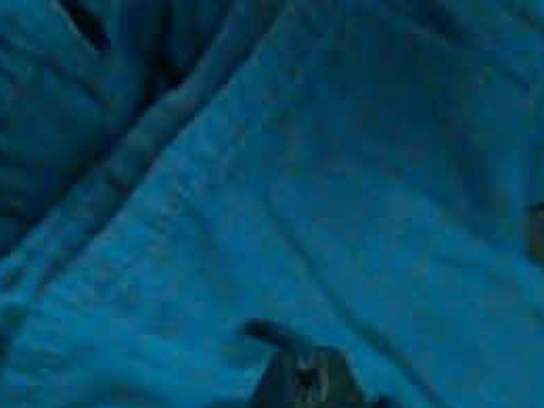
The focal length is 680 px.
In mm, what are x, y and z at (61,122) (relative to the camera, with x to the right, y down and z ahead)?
(-68, -27, 224)

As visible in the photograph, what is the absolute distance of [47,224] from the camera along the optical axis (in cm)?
21.7

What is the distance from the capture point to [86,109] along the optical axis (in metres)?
0.226

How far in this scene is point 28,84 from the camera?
219 millimetres

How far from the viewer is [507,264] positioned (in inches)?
10.13

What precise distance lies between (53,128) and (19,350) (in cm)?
6.9

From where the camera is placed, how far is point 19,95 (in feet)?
0.717

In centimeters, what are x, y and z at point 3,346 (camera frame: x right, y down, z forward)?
(-8.1, 4.2, 21.4)

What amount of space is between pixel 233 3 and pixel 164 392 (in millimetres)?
130

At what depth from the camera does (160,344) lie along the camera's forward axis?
22.1 cm

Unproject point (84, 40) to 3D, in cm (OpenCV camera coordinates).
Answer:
(-6.1, -5.3, 22.2)

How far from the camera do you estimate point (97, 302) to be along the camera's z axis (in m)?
0.213

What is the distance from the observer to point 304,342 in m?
0.236

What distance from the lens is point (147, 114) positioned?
0.222 metres
